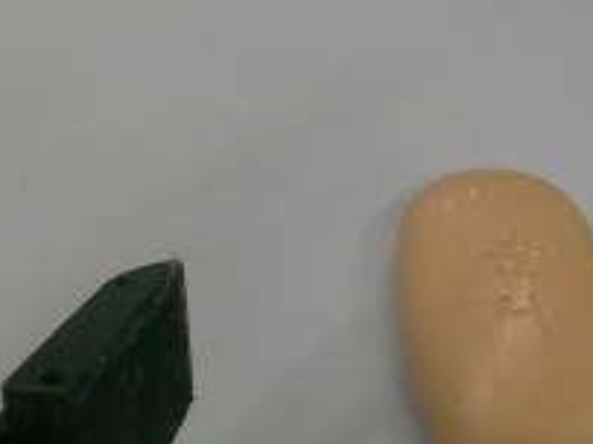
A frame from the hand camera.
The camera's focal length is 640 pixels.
Give an estimate of the distance between point x=553, y=267 and the soap bar at x=512, y=325. Answer in cm. Answer in a sentence.
Answer: I'd say 2.1 cm.
Depth to point x=16, y=16, please. Answer in cm. Tell me briefly.
Answer: Depth: 27.1 cm.
Camera distance of point x=404, y=176? Answer in cm. Tell me briefly.
Answer: Close to 20.9 cm.
From the camera's point of view, which is nearer: the soap bar at x=512, y=325 or point x=7, y=83? Answer in a sentence.
Answer: The soap bar at x=512, y=325 is in front.
i need the depth for point x=314, y=299
Answer in cm. Tell me briefly.
Answer: Depth: 18.4 cm.
